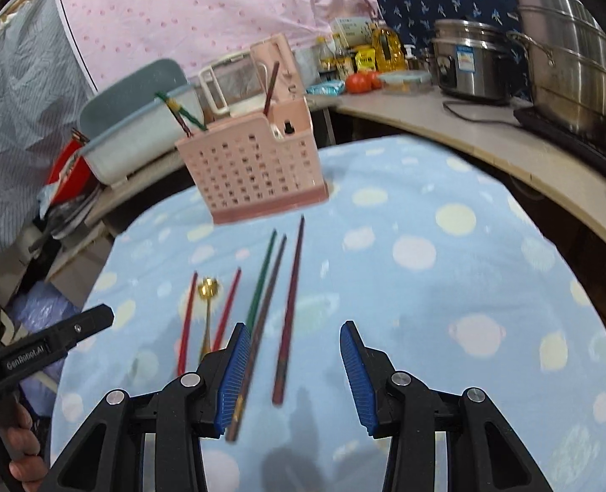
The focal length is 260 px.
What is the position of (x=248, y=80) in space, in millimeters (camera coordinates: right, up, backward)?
(-206, 657, -867)

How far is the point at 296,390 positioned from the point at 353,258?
14.7 cm

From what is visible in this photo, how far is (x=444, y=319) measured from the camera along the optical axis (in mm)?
192

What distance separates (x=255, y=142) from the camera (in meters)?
0.31

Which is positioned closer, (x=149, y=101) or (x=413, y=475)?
(x=413, y=475)

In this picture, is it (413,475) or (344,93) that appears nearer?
(413,475)

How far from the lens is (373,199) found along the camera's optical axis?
0.34 meters

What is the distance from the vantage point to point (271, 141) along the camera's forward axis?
313 millimetres

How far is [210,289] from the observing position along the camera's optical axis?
0.28m

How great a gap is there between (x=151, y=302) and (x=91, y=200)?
0.66 meters

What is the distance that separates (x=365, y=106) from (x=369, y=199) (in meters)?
0.44

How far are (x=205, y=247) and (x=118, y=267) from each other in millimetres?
204

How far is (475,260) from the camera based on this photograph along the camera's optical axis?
8.93 inches

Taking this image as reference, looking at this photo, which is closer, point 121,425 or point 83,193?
point 121,425

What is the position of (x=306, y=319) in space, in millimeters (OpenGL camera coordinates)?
(4, -66, -230)

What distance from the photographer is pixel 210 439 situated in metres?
0.16

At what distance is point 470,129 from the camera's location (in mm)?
406

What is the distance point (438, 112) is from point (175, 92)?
679mm

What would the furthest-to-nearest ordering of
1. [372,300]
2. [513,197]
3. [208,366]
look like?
[513,197] → [372,300] → [208,366]

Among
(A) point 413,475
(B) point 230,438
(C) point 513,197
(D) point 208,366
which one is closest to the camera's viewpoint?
(A) point 413,475

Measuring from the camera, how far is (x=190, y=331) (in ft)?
0.82

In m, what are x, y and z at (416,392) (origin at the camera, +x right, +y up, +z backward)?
(0.036, -0.045, -0.066)

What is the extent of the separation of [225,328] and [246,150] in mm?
221
